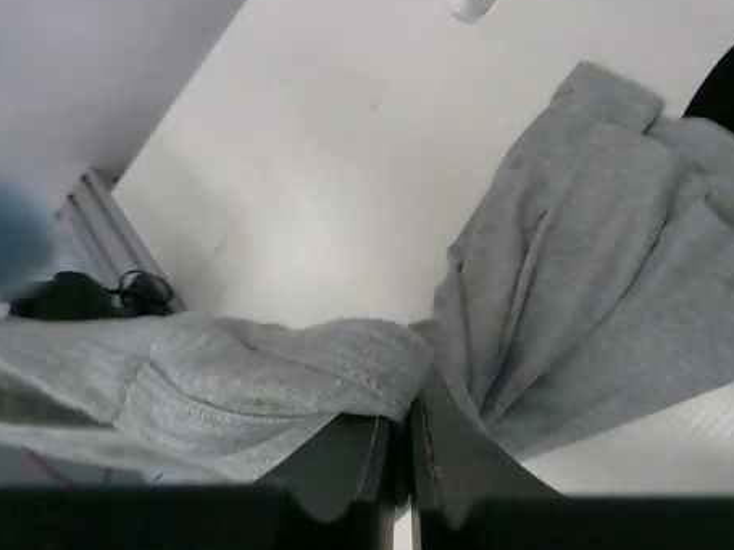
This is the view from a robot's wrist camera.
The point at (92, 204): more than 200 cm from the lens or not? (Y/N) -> N
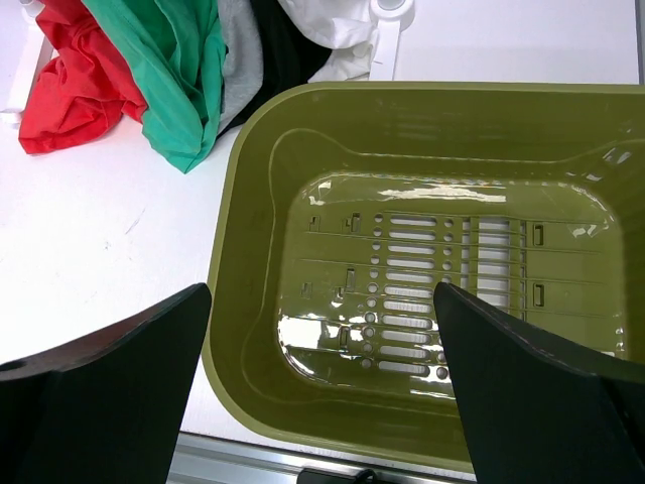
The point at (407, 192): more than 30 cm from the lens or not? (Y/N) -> Y
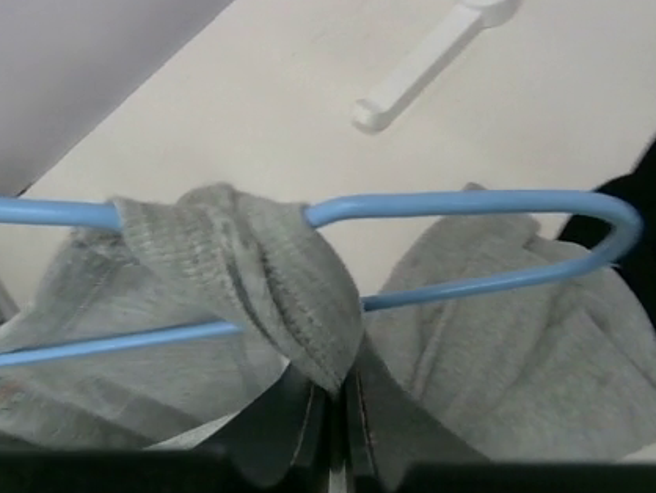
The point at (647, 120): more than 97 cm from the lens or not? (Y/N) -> N
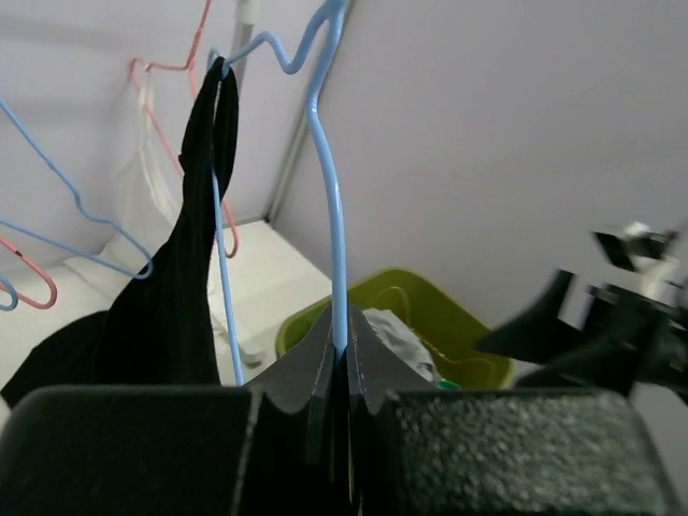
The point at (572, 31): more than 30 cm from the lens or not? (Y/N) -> Y
